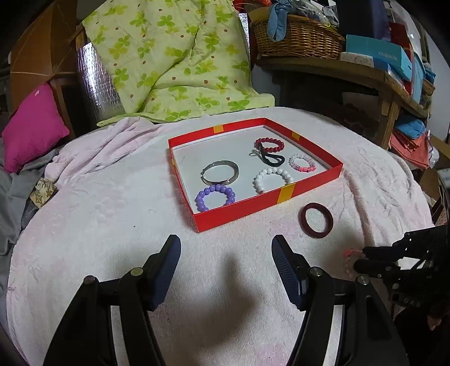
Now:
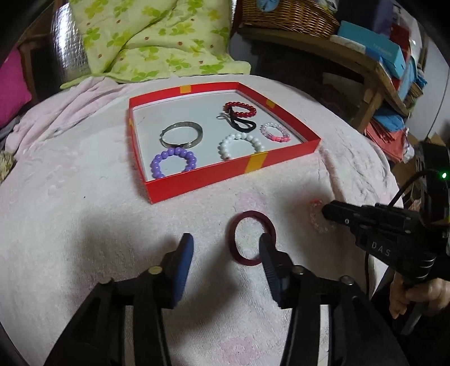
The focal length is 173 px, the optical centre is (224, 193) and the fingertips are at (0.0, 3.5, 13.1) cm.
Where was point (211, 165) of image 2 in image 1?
[248, 199]
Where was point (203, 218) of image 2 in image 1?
[243, 243]
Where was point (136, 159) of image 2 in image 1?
[183, 195]
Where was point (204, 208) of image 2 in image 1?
[244, 235]
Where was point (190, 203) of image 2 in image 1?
[231, 231]
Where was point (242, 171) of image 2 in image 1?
[274, 201]
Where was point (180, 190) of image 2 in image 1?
[222, 220]
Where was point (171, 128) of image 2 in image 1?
[211, 167]
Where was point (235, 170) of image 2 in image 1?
[268, 202]
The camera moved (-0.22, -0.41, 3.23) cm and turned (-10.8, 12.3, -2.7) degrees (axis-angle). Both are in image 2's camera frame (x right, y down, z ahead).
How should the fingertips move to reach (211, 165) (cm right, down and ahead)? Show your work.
In image 1: (248, 199)
Lens distortion: small
With the camera's turn undone = (248, 199) rotated by (10.8, -12.3, 2.7) degrees = (211, 166)
Parallax in y = 166 - 165 = 1 px, too small to triangulate
Depth by eye ≈ 16.7 cm
Right of the camera = (x - centre x) · depth / focal length = (211 - 224) · 16.7 / 173 = -1.3 cm
Down from the camera = (y - centre y) · depth / focal length = (165 - 193) · 16.7 / 173 = -2.7 cm
From the fingertips = (right, down, depth) - fingertips = (-1.3, -2.7, 16.7) - (0.0, 3.5, 13.1) = (-1.3, -6.2, 3.6) cm
Would the fingertips close on that exact spot? no
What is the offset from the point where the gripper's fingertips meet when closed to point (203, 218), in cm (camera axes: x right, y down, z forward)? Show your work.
In image 1: (243, 243)
Lens distortion: small
With the camera's turn undone = (243, 243) rotated by (10.8, -12.3, 2.7) degrees = (204, 209)
Parallax in y = 209 - 218 = -9 px, too small to triangulate
Depth by eye ≈ 16.7 cm
Right of the camera = (x - centre x) · depth / focal length = (203 - 224) · 16.7 / 173 = -2.0 cm
Down from the camera = (y - centre y) · depth / focal length = (218 - 193) · 16.7 / 173 = 2.4 cm
From the fingertips = (right, down, depth) - fingertips = (-2.0, 2.4, 16.7) - (0.0, 3.5, 13.1) = (-2.0, -1.1, 3.6) cm
Would the fingertips close on that exact spot? no
